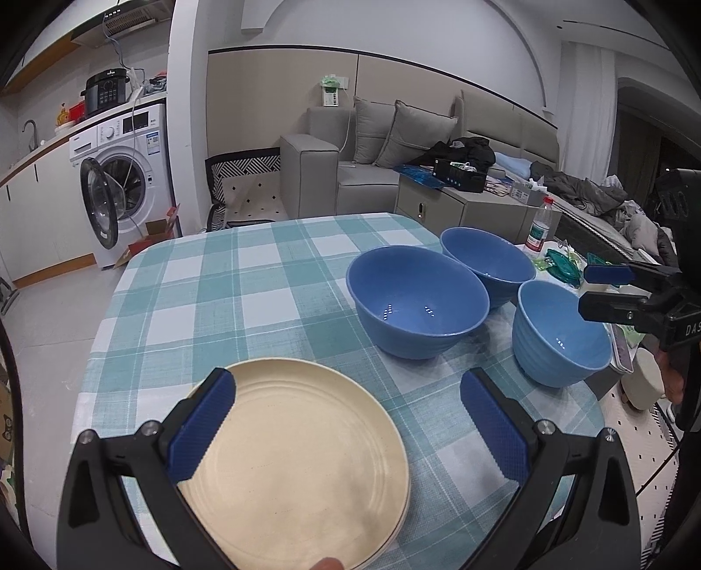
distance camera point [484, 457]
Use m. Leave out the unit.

0.21

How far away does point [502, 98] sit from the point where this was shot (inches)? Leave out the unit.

71

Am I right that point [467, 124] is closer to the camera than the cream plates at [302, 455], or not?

No

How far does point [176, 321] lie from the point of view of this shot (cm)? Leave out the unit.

32

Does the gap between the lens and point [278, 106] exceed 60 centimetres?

Yes

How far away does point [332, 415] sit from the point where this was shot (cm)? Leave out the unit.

23

